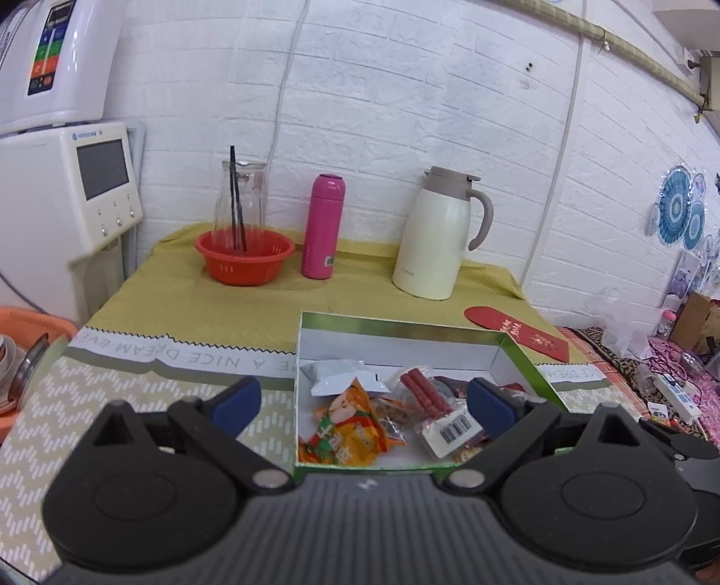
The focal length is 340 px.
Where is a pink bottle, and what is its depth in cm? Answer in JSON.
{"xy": [322, 227], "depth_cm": 59.7}
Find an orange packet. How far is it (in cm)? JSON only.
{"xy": [348, 428], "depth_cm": 25.8}
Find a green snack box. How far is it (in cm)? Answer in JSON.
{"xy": [519, 353], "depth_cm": 39.3}
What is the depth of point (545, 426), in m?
0.077
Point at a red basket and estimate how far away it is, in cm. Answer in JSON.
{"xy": [245, 261], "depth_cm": 49.3}
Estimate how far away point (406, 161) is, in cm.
65.0
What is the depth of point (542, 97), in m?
0.614
